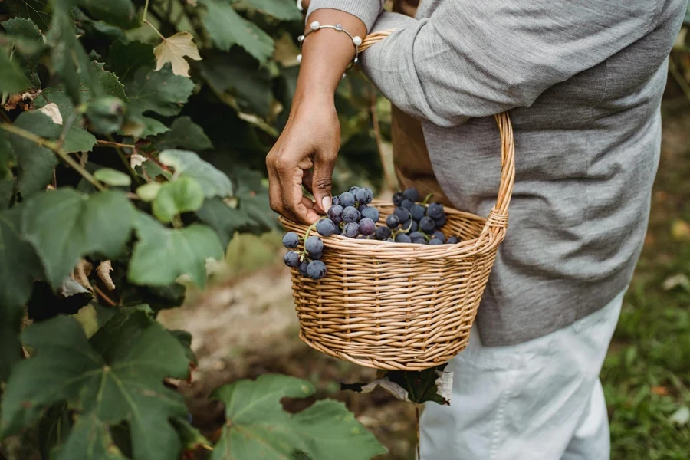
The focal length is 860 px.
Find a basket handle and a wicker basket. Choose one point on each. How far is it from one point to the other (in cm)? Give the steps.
Basket handle: pixel (506, 155), depth: about 102.5 cm
Wicker basket: pixel (403, 286), depth: about 99.6 cm
Offset across the image: about 19.8 cm
Depth offset = 102.5 - 99.6 = 2.9 cm
Distance = sqrt(offset across the image^2 + depth offset^2) = sqrt(19.8^2 + 2.9^2) = 20.0 cm
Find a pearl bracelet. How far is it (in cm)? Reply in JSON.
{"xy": [335, 27], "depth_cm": 108.6}
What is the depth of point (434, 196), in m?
1.267
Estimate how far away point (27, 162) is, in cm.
83.7
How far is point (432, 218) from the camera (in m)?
1.171
